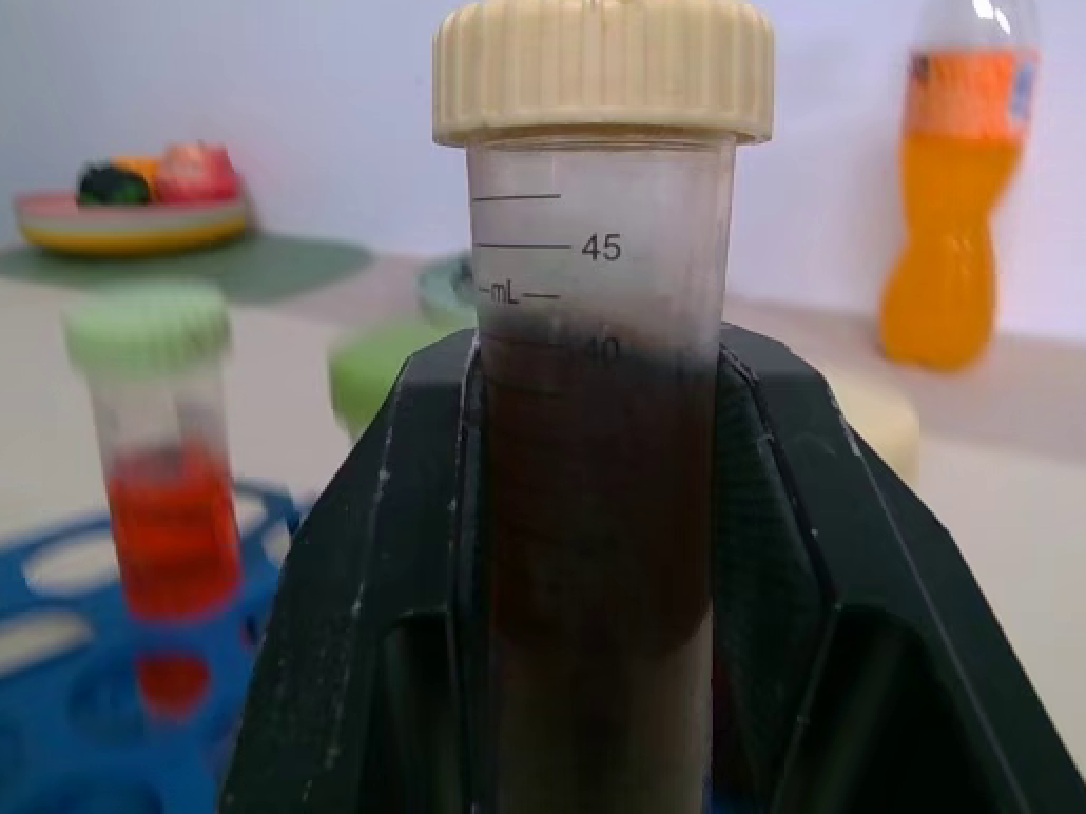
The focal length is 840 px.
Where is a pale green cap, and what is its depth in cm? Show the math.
Position in the image: (142, 330)
Edge pixels: (66, 328), (228, 328)
Size in pixels = 228 − 66 = 162 px
Physical size ≈ 3.3 cm
Distance = focal length × physical size ÷ size in pixels = 840 × 3.3 ÷ 162 = 17.1 cm
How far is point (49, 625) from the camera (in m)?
0.20
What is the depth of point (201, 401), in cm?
18.6
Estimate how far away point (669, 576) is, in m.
0.08
